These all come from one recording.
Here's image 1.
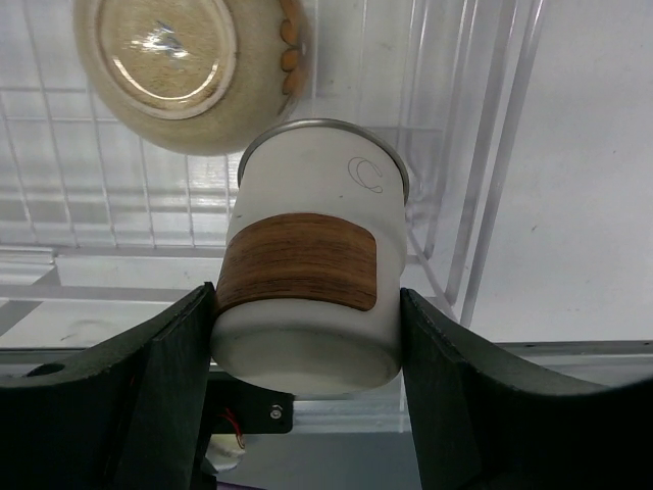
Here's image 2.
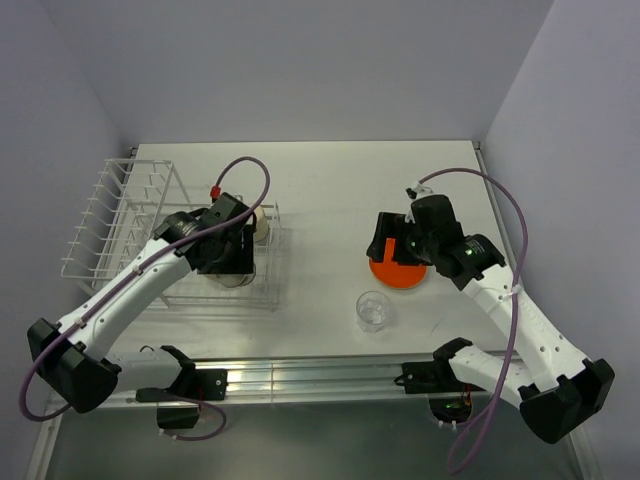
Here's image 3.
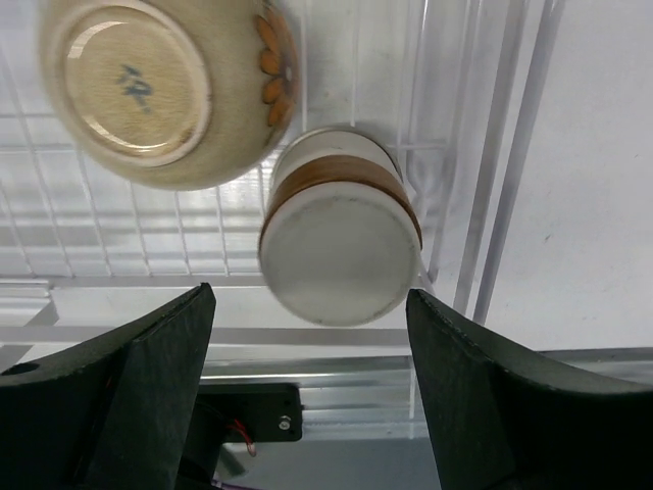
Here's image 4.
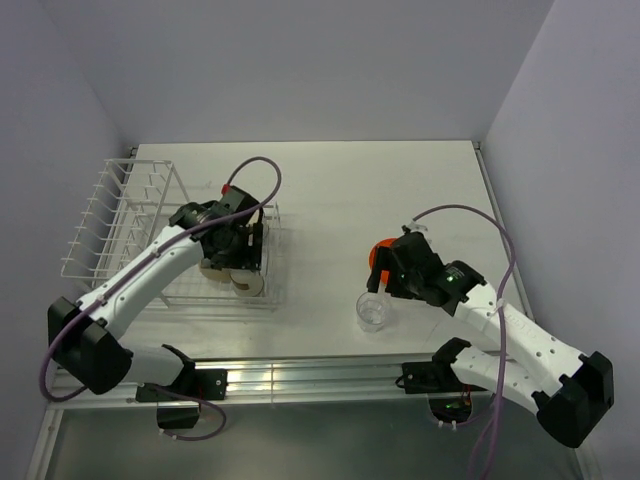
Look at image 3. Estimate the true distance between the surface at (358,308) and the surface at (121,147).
about 116 millimetres

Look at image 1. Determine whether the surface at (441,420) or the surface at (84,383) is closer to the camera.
the surface at (84,383)

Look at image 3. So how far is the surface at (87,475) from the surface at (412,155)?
about 245 millimetres

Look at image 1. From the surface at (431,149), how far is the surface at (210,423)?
about 310 millimetres

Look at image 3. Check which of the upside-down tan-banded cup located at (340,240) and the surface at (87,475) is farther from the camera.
the upside-down tan-banded cup located at (340,240)

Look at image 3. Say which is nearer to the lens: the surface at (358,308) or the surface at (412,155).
the surface at (358,308)

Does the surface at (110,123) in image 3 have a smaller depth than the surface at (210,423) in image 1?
yep

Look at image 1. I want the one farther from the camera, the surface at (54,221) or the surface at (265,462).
the surface at (265,462)

